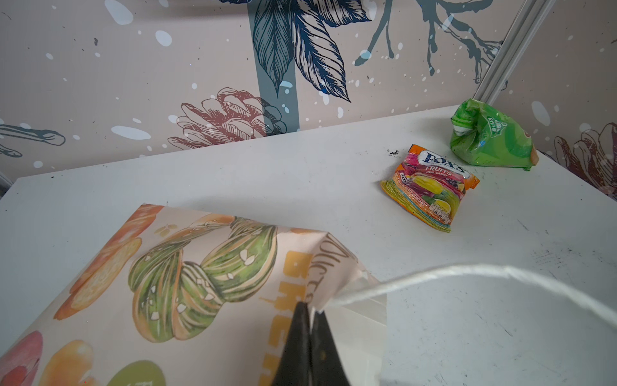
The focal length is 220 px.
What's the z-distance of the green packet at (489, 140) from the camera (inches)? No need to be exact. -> 16 in
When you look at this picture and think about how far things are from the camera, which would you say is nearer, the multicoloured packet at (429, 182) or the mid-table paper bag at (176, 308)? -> the mid-table paper bag
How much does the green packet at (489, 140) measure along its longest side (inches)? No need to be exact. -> 8 in
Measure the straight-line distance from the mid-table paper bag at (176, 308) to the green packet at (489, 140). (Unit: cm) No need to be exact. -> 52 cm
